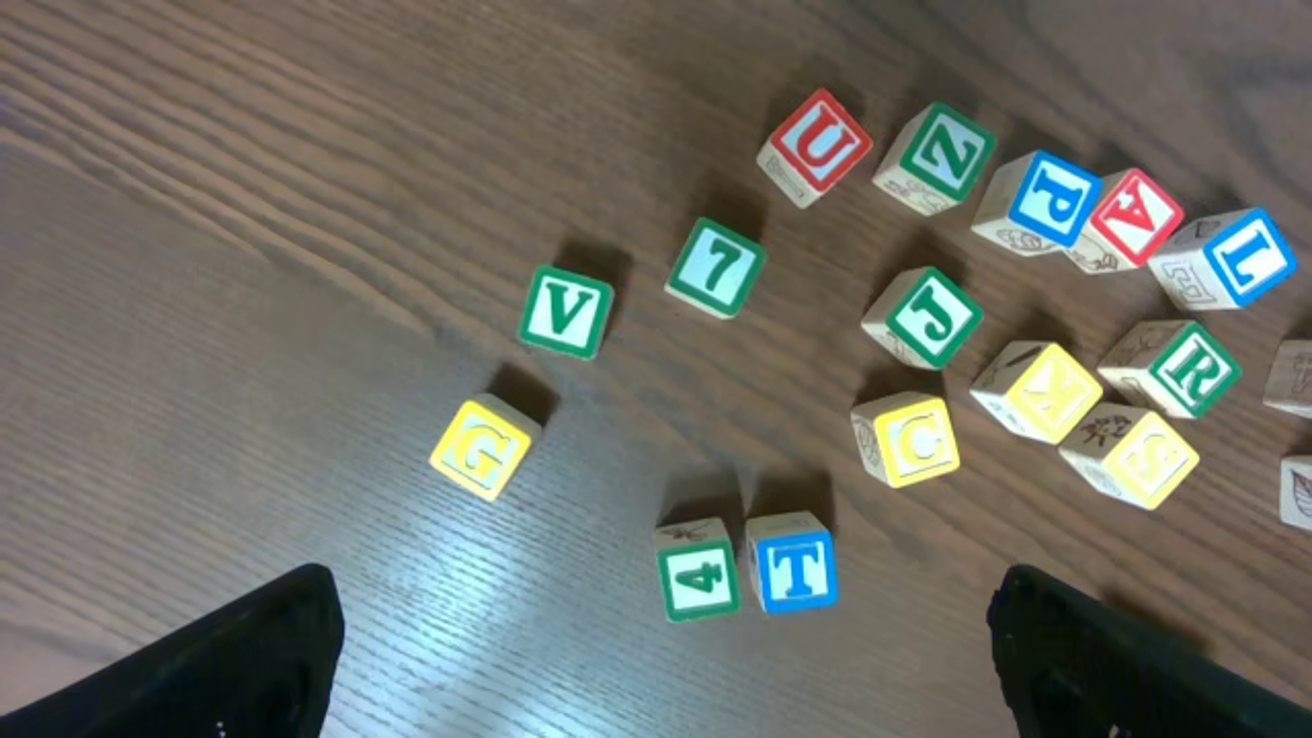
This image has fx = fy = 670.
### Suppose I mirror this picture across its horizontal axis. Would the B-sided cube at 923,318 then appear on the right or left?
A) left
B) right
B

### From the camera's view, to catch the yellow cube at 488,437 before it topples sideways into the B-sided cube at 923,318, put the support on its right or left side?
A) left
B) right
B

